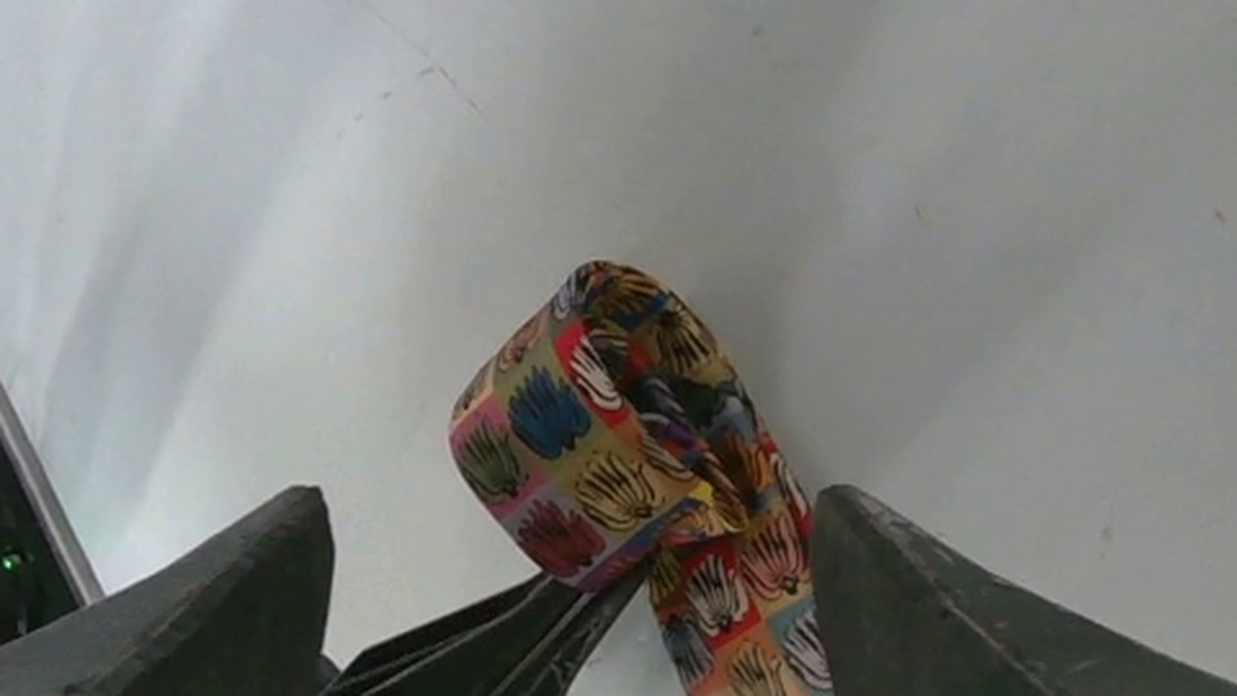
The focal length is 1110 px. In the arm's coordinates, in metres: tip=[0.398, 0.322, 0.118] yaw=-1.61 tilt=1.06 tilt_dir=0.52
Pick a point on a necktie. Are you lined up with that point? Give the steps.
Necktie: pixel (619, 457)
Spot straight below the gripper: (940, 435)
Offset right in the picture ~ -0.052 m
Offset up in the picture ~ -0.004 m
Picture right, in the arm's axes = (cos(yaw), sin(yaw)) = (cos(-1.61), sin(-1.61)) = (-0.039, -0.999)
Picture up, in the arm's axes = (-sin(yaw), cos(yaw)) = (0.999, -0.039)
Move = offset right * picture right + offset up * picture up = -0.052 * (-0.039, -0.999) + (-0.004) * (0.999, -0.039) = (-0.002, 0.052) m
Target = tip + move = (0.398, 0.322) + (-0.002, 0.052) = (0.396, 0.374) m
Length of the move = sqrt((-0.002)**2 + 0.052**2) = 0.052 m
Lined up (within 0.02 m)? 0.052 >= 0.02, so no
